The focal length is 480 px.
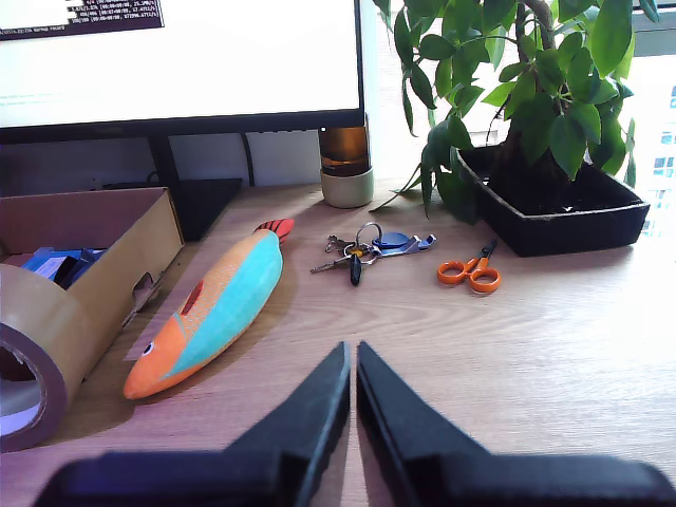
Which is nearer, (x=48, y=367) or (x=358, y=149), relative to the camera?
(x=48, y=367)

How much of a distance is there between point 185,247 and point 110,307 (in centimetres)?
21.0

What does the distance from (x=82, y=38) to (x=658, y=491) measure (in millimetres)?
590

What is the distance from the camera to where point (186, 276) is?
20.92 inches

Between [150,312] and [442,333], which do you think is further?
[150,312]

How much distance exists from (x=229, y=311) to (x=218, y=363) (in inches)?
1.86

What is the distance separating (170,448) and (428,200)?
39.9cm

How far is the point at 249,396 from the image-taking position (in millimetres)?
356

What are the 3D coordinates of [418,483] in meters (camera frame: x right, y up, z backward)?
(0.010, -0.031, -0.065)

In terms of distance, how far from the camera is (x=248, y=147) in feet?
2.293

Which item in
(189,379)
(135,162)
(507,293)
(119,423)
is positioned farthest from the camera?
(135,162)

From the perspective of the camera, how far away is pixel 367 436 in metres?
0.104

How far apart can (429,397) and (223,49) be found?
1.279 feet

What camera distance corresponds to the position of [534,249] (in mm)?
504

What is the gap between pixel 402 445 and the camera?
80mm

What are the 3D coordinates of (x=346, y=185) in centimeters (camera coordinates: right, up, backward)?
(0.3, 8.7, -61.6)

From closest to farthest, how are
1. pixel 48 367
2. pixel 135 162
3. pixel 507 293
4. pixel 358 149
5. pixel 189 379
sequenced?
pixel 48 367 → pixel 189 379 → pixel 507 293 → pixel 358 149 → pixel 135 162

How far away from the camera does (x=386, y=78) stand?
648 millimetres

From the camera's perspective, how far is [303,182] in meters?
0.739

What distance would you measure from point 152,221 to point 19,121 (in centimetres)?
21.3

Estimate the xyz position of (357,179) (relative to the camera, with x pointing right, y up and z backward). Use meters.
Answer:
(0.017, 0.095, -0.611)

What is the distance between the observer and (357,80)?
1.606 feet

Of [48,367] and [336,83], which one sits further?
[336,83]
